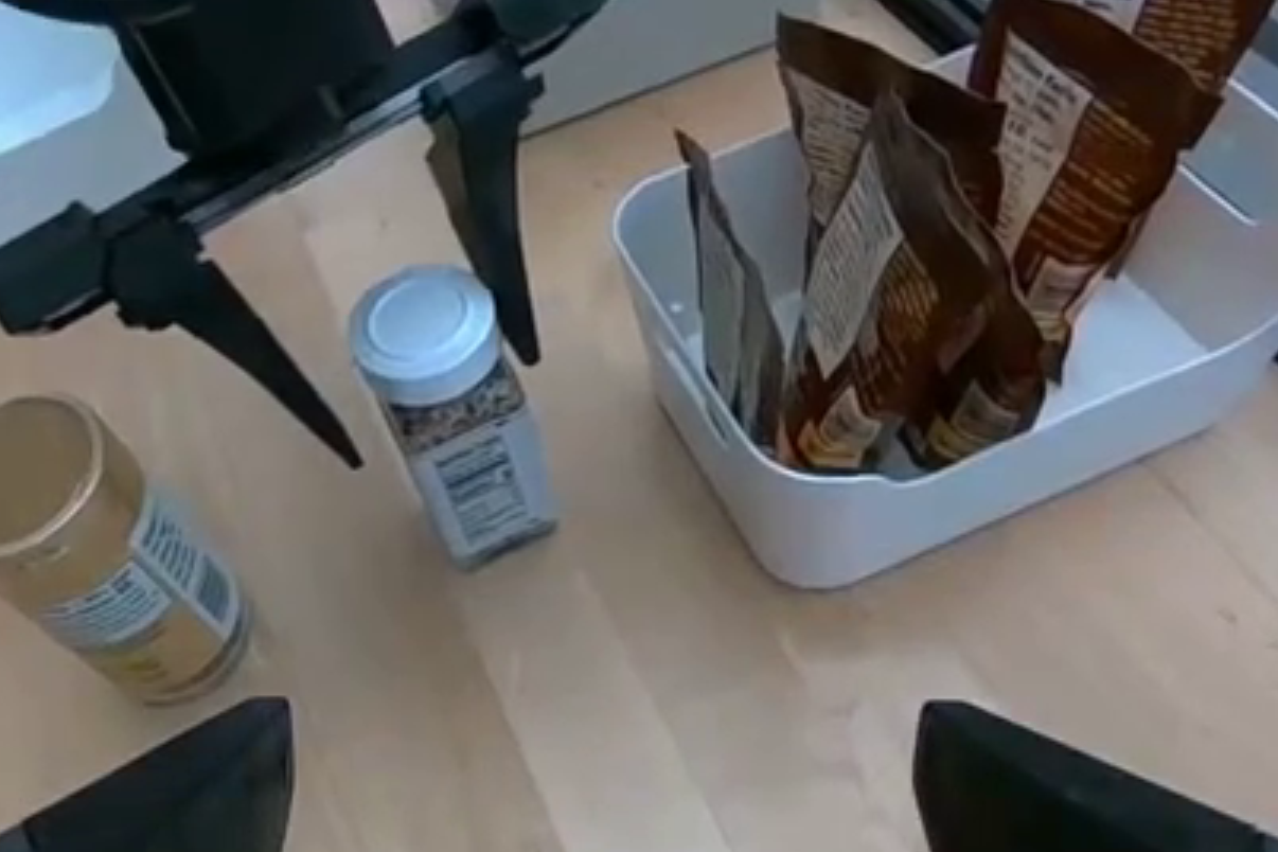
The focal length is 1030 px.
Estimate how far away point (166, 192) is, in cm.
27.2
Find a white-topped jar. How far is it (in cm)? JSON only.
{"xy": [449, 411], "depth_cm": 30.2}
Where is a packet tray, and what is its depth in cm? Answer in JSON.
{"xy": [1266, 287], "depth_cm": 32.8}
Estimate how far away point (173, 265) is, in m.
0.267
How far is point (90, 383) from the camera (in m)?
0.467
